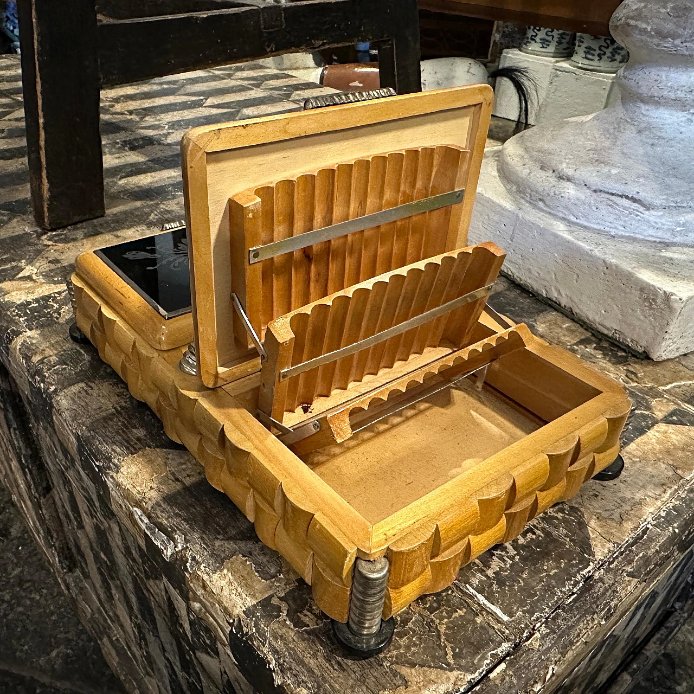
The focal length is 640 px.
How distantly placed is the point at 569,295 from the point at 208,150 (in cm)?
90

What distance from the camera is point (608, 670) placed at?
1049 mm

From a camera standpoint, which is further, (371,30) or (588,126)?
(371,30)

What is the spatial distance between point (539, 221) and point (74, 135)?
978 millimetres

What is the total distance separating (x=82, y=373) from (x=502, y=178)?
37.9 inches

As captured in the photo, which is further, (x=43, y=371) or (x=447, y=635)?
(x=43, y=371)

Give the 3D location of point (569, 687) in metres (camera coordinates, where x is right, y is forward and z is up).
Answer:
(0.30, 0.87, -0.46)

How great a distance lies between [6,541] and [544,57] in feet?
8.68

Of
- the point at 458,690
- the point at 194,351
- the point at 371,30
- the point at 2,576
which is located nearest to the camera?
the point at 458,690

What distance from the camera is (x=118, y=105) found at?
224cm

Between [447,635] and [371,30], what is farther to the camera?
[371,30]

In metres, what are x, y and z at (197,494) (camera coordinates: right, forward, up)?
(-0.19, 0.83, -0.19)

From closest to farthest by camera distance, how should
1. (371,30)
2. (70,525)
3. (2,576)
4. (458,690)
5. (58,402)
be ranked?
(458,690)
(58,402)
(70,525)
(2,576)
(371,30)

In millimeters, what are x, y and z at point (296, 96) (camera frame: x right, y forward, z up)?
(-187, 2389, 933)

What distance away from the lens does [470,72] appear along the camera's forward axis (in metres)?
3.16

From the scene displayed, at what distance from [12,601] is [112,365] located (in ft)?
2.55

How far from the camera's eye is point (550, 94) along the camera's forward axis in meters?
2.73

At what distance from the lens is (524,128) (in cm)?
291

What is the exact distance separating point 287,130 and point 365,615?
482mm

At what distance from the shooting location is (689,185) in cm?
122

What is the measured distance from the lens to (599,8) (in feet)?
7.52

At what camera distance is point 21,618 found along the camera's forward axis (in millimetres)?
1378

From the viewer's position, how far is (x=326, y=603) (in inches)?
25.5
